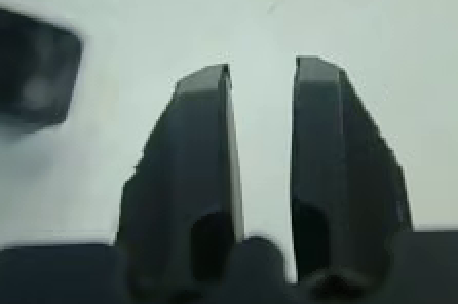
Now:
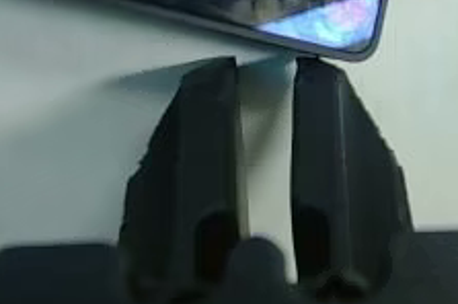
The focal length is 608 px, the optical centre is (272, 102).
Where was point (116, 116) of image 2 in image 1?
out of view
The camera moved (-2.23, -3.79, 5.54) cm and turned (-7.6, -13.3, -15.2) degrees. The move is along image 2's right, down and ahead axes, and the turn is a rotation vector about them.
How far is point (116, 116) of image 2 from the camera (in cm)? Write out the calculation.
Same point in image 1: out of view, so can't triangulate
Depth by eye ≈ 11.0 cm
